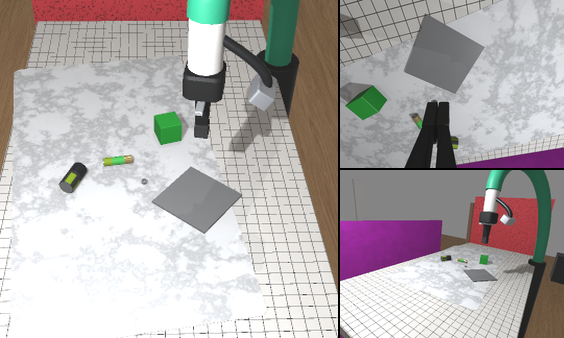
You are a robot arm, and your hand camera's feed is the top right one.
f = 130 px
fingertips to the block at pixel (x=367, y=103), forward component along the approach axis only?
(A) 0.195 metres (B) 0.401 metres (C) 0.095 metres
C
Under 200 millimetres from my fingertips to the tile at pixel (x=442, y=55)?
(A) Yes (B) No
A
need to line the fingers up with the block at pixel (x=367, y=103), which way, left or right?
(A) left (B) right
A
